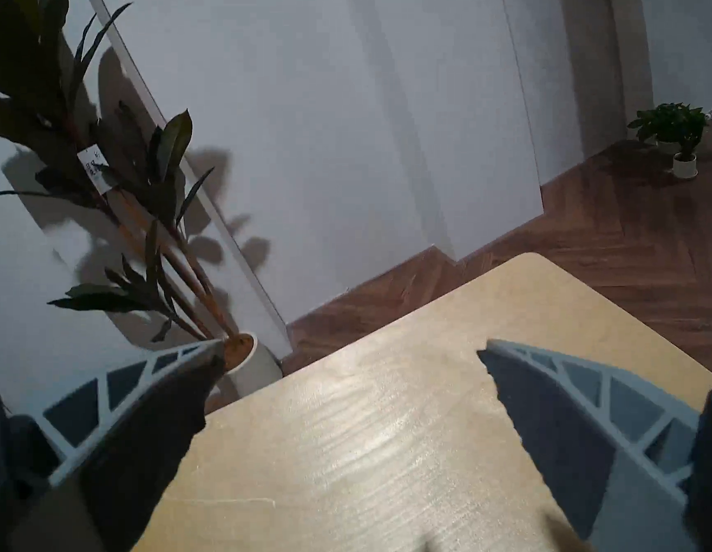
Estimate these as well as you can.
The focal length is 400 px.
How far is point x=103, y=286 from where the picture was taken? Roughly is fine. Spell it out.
Four feet.
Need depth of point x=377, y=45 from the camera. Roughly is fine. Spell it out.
Four feet.
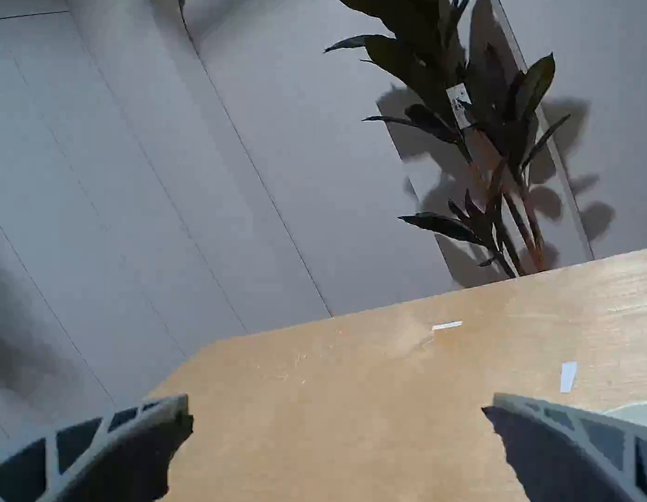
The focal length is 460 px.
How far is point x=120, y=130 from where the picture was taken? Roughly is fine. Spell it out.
Seven feet.
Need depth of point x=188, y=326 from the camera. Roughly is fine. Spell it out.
Seven feet.
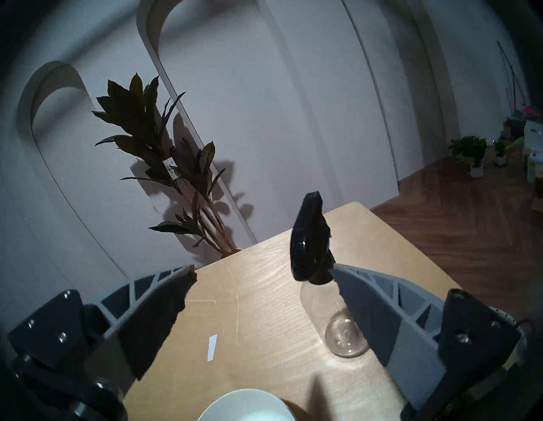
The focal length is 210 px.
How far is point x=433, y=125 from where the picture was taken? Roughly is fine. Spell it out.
Five feet.
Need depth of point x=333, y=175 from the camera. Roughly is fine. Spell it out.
Five feet.
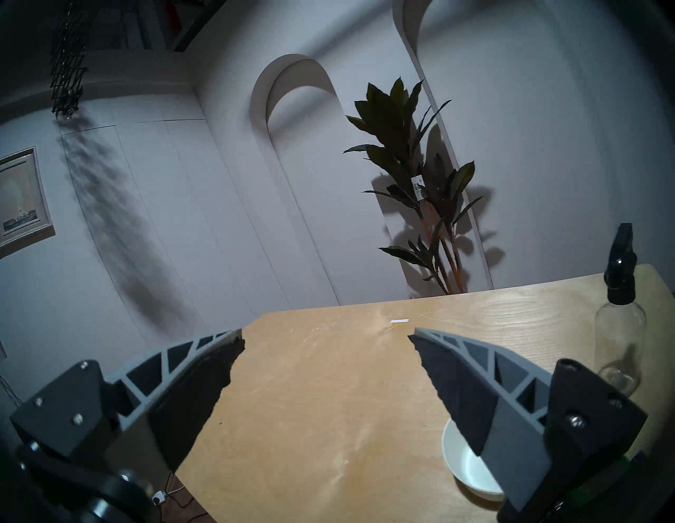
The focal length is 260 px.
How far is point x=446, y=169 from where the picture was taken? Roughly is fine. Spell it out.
Five feet.
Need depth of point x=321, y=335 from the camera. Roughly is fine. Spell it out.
Two feet.
